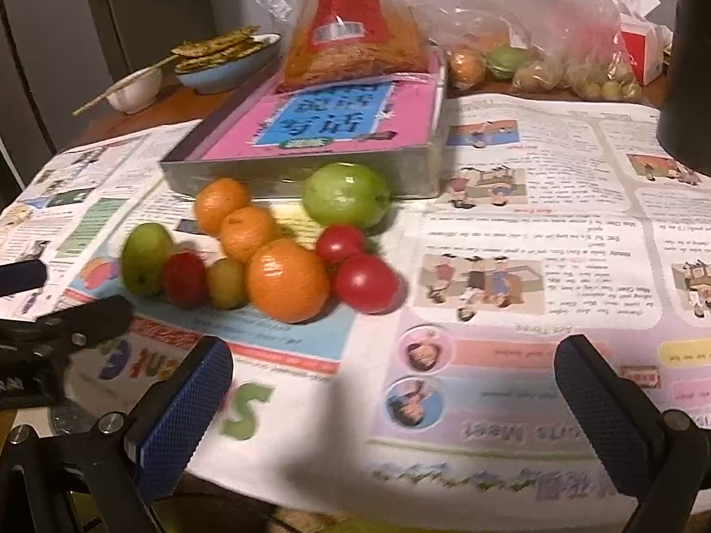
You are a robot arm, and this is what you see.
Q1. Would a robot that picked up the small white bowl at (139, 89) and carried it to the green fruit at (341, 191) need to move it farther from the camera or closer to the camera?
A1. closer

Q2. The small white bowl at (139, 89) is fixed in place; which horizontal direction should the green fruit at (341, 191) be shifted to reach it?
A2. left

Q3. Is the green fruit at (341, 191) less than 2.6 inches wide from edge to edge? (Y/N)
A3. Y

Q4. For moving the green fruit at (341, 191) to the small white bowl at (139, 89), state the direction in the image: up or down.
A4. up

